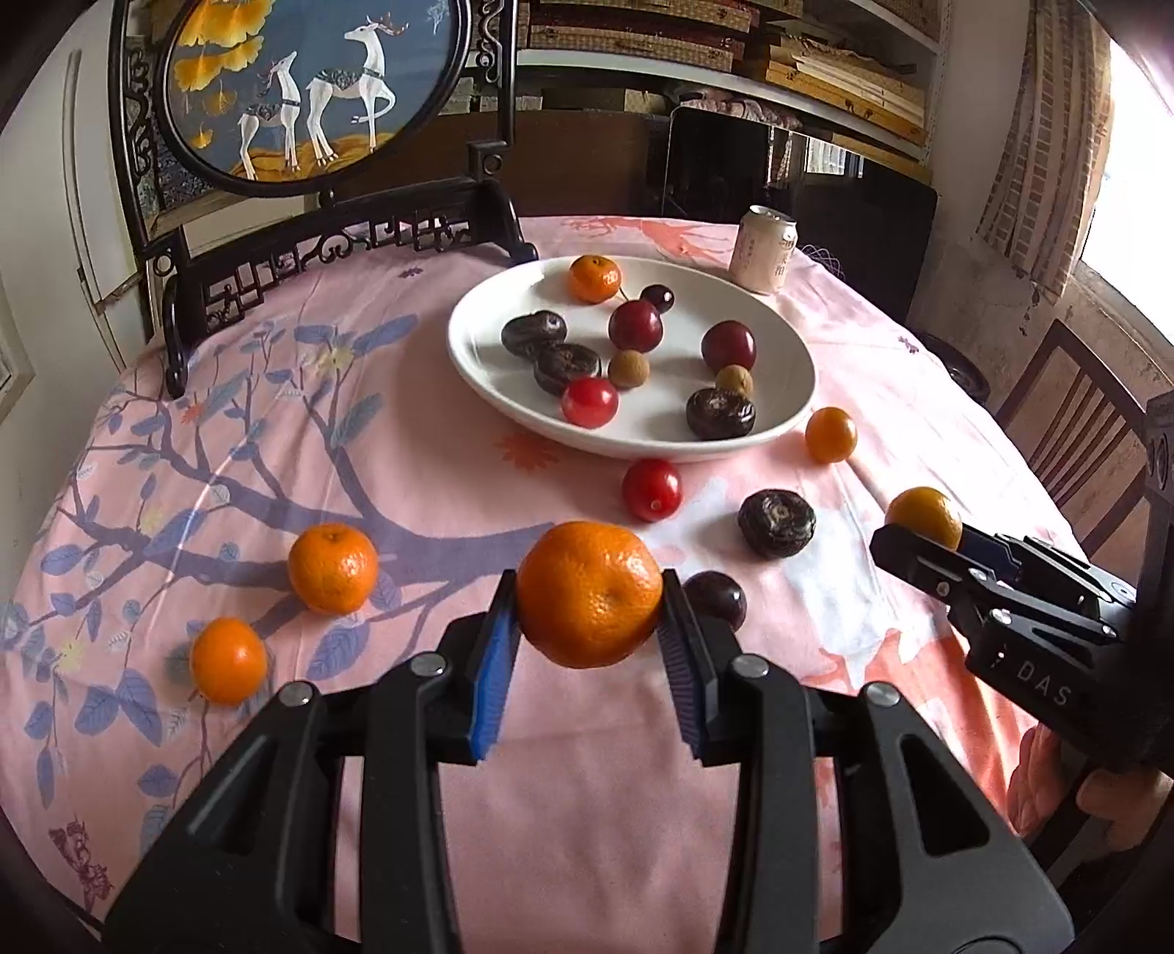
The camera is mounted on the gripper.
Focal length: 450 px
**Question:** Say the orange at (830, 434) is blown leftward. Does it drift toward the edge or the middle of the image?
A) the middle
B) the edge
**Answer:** A) the middle

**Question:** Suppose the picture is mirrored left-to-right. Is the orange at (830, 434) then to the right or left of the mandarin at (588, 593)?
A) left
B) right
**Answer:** A) left

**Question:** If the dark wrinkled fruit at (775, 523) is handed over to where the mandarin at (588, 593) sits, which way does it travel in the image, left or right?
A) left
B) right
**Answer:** A) left

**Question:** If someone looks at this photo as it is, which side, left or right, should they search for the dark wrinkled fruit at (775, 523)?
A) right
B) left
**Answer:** A) right

